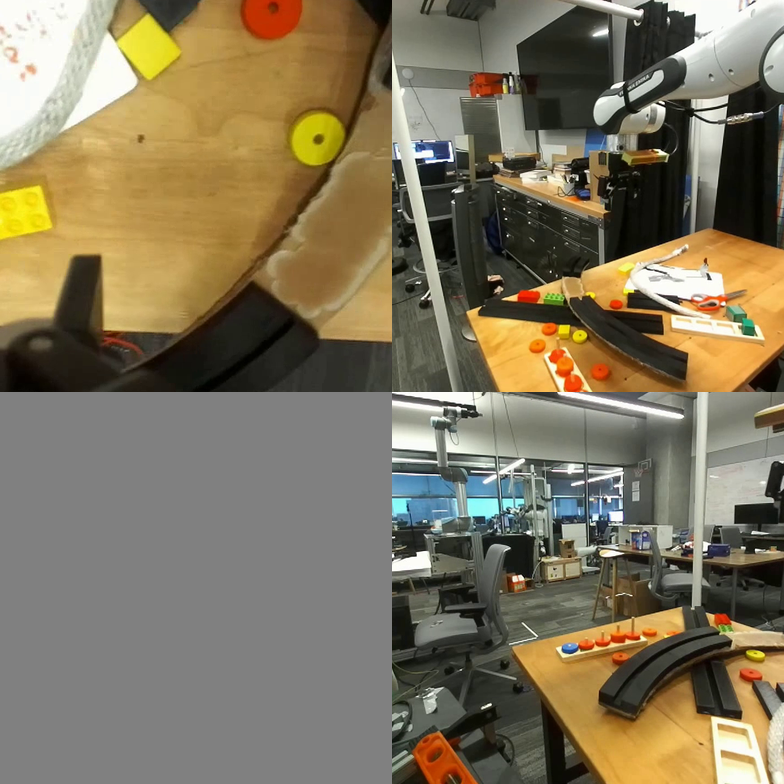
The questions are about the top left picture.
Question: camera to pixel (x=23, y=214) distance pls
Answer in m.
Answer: Roughly 0.442 metres.

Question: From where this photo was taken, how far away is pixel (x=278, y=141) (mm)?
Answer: It's 457 millimetres away.

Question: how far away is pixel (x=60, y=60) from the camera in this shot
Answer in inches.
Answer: 16.4 inches from the camera.

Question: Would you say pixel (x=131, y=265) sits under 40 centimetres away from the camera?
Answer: no

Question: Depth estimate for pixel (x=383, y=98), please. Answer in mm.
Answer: 424 millimetres from the camera.

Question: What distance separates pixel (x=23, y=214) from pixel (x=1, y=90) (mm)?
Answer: Roughly 85 millimetres.

